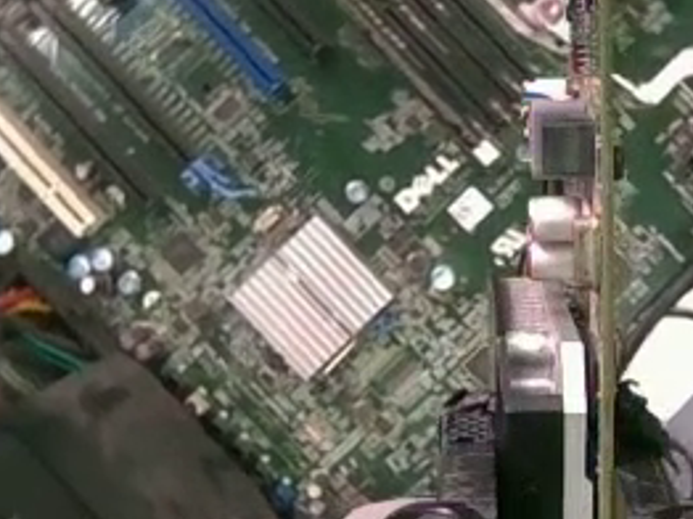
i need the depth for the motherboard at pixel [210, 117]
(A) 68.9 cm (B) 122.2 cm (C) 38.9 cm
C
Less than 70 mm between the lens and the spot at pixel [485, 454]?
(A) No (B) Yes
A
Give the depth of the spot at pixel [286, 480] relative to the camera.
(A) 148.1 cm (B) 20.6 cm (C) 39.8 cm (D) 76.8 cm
C
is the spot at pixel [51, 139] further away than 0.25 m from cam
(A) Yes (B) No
A
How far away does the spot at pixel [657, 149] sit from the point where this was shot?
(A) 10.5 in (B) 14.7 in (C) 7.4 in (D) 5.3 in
B
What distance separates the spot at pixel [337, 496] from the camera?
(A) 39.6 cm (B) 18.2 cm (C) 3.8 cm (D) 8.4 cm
A
